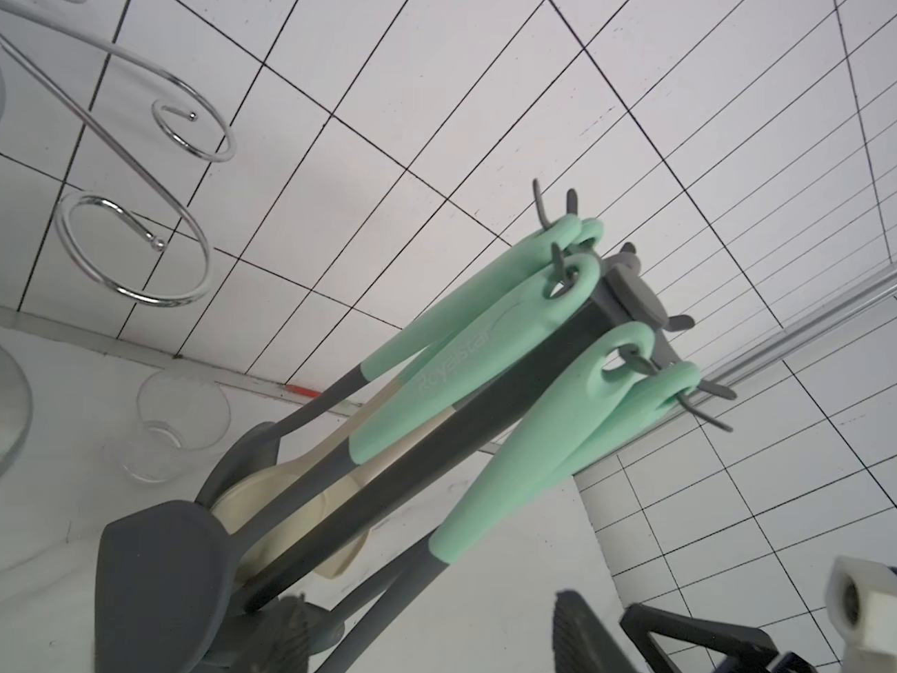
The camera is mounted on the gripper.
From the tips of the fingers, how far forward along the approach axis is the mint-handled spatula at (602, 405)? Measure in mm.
63 mm or so.

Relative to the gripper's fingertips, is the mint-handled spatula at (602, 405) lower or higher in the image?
The mint-handled spatula at (602, 405) is higher in the image.

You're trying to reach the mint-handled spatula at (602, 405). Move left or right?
Hmm, right.

